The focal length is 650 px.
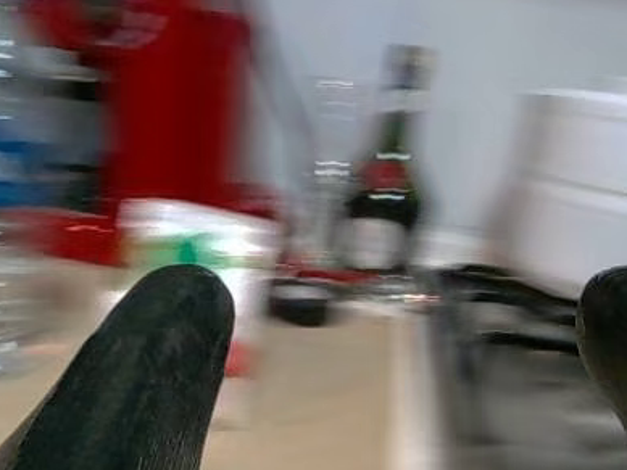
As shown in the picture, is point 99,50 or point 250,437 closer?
point 250,437

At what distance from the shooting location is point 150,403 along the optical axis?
0.067 meters

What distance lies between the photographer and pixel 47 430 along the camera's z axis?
2.42 inches

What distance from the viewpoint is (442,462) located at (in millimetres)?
327

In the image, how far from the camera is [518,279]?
61.3cm

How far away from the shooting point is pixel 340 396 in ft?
1.259

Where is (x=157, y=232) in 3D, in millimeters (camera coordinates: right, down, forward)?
(-80, -1, 342)

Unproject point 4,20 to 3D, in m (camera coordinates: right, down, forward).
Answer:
(-0.149, -0.104, 0.324)

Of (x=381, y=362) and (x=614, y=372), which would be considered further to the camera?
(x=381, y=362)

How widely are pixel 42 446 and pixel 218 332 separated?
1.43 inches

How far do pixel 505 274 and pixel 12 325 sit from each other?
0.443 meters

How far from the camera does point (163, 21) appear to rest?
552 mm

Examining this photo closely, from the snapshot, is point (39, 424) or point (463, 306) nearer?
point (39, 424)

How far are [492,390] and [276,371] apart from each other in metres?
0.135

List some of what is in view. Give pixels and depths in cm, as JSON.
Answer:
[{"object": "carton", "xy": [247, 245], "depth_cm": 33.8}, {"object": "dark bottle", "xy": [386, 187], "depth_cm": 64.8}]

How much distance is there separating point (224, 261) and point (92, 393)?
26.9 cm

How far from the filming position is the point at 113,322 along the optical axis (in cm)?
7.8

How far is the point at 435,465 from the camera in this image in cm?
32.2
